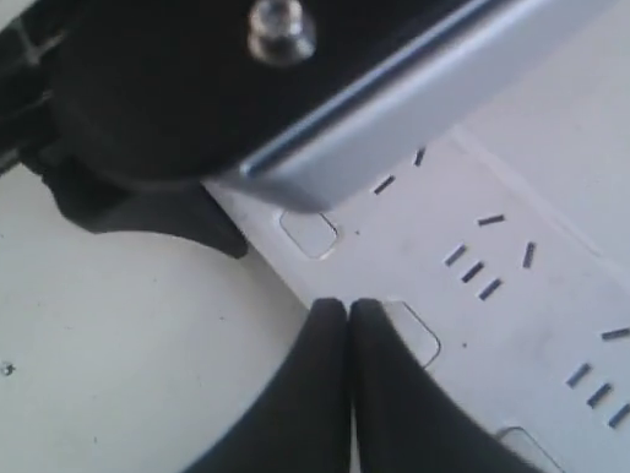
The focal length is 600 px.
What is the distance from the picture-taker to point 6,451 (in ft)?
0.686

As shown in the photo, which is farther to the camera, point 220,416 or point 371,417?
point 220,416

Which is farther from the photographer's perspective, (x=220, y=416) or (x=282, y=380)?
(x=220, y=416)

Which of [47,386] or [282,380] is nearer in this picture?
[282,380]

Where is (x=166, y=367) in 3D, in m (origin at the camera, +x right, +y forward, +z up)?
(-0.049, 0.204, -0.043)

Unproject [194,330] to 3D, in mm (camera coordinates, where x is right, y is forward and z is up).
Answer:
(-40, 207, -31)

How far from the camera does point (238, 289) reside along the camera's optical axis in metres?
0.208

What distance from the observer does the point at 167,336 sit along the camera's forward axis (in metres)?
0.208

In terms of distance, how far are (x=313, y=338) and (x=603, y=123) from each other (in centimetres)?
14.2

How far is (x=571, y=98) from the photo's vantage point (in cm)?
20.3

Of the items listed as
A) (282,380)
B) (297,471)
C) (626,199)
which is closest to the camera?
(297,471)

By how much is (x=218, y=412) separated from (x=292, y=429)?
12.2cm

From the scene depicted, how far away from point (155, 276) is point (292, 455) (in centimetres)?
15.4

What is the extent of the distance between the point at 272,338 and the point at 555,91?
0.421 ft

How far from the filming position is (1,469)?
20.7 centimetres

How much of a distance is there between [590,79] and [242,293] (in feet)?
0.460

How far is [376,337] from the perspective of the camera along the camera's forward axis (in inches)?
4.12

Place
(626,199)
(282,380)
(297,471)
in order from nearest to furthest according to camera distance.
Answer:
(297,471)
(282,380)
(626,199)

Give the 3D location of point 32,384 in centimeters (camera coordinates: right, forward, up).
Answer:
(-9.7, 21.5, -5.0)

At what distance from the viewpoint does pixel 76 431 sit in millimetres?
204

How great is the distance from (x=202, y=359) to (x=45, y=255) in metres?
0.078

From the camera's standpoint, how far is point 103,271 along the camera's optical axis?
0.224m

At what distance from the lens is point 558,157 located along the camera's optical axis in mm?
198
